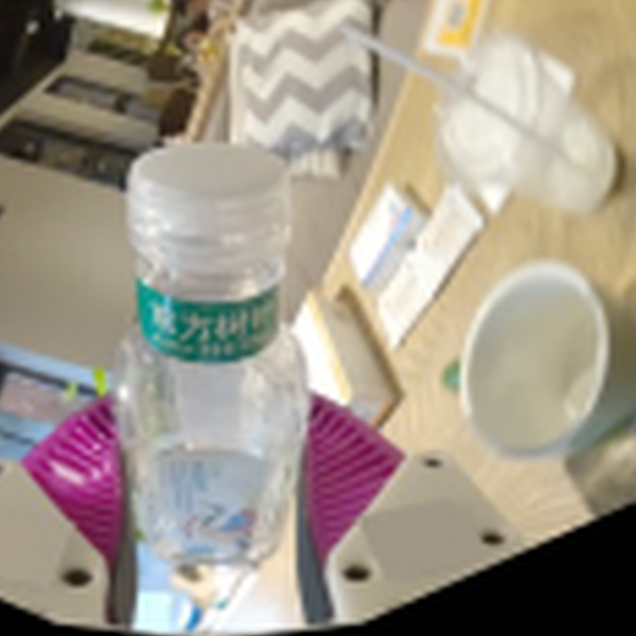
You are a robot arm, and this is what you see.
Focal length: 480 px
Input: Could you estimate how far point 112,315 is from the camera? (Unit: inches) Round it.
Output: 90 inches
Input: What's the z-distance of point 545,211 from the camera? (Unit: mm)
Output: 322 millimeters
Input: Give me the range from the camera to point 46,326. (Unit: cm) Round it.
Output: 199 centimeters
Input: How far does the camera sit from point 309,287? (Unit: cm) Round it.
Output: 119 centimeters
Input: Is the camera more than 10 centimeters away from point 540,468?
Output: yes
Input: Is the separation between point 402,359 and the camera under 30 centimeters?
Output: no
